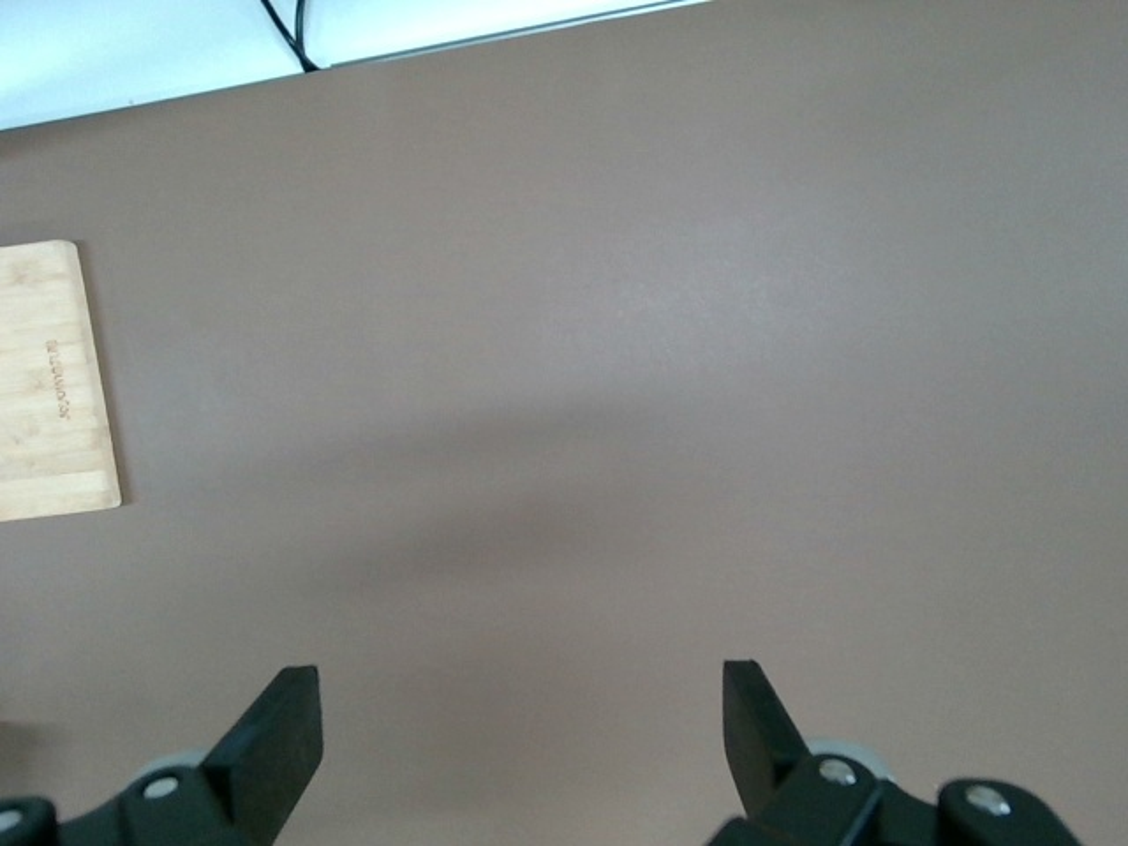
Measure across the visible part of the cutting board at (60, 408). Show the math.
True size ≈ 24.2 cm
Edge pixels: (60, 240), (60, 513)
Apparent size = 513 - 240 = 273 px
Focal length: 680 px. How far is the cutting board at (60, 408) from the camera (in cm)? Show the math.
Distance = focal length · true size / apparent size = 680 · 24.2 / 273 = 60.3 cm
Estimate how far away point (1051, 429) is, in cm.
56.9
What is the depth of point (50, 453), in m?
0.602
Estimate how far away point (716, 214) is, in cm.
56.7
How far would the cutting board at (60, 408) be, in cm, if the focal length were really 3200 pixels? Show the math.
Distance = focal length · true size / apparent size = 3200 · 24.2 / 273 = 283.7 cm
